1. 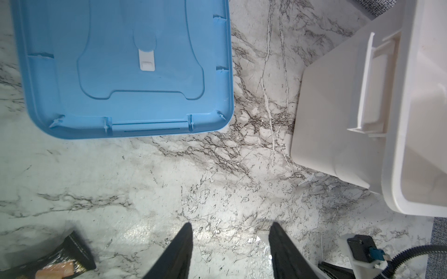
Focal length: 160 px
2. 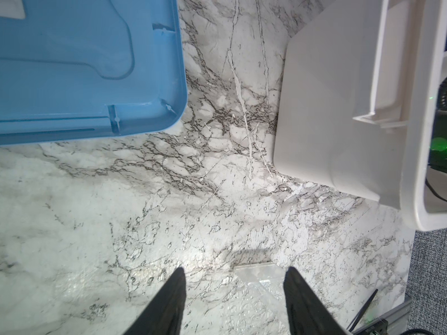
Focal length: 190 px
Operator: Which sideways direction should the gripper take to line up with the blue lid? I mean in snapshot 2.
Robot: left
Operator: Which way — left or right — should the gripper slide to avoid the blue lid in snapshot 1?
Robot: right
